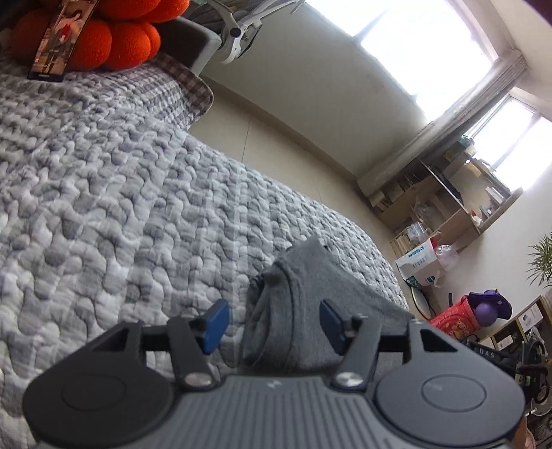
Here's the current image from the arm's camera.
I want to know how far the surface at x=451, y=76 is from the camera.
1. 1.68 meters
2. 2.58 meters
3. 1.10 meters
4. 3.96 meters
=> 1
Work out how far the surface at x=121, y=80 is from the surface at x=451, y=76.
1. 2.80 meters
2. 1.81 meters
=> 1
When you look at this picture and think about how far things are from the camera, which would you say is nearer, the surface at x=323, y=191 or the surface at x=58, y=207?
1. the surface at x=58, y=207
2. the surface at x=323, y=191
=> 1
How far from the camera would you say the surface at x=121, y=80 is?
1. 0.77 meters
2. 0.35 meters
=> 2
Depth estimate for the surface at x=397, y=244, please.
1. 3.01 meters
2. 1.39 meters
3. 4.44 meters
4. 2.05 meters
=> 4
